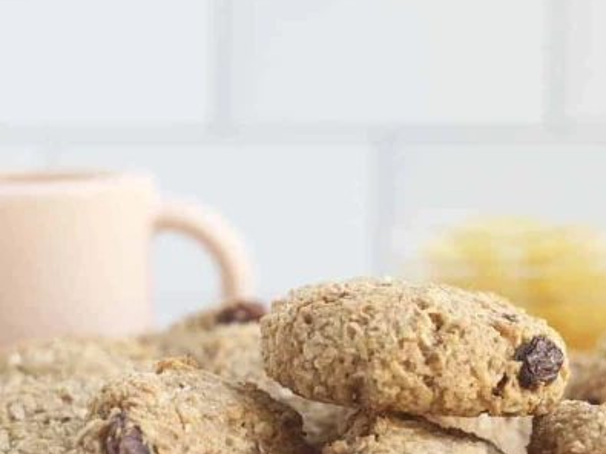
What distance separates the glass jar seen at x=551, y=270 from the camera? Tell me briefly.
67.7 centimeters.
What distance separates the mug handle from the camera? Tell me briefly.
73.3 centimeters.
